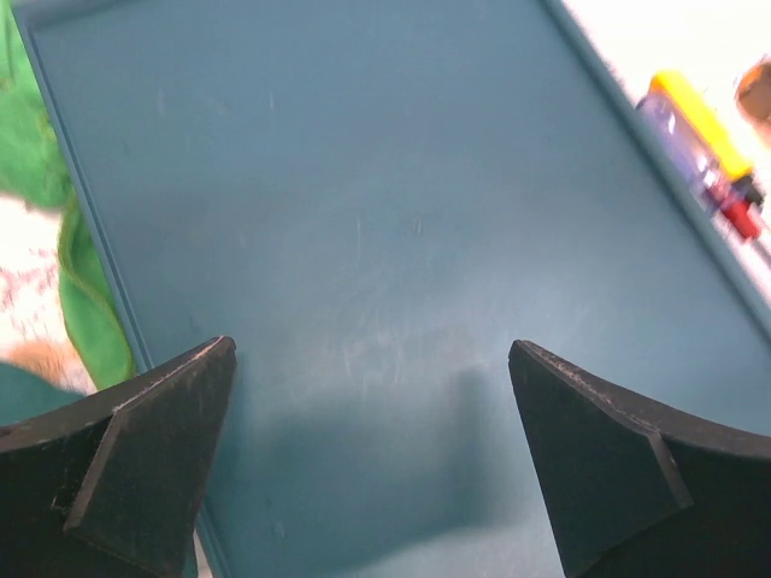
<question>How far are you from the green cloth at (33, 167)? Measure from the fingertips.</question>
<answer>31.2 centimeters</answer>
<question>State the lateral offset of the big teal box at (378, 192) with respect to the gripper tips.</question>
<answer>0.2 centimeters right</answer>
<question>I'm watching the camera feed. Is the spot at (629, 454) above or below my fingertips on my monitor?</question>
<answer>below</answer>
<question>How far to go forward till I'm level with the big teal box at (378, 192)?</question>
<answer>7.2 centimeters</answer>
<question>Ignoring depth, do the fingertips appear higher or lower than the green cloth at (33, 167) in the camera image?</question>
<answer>lower</answer>
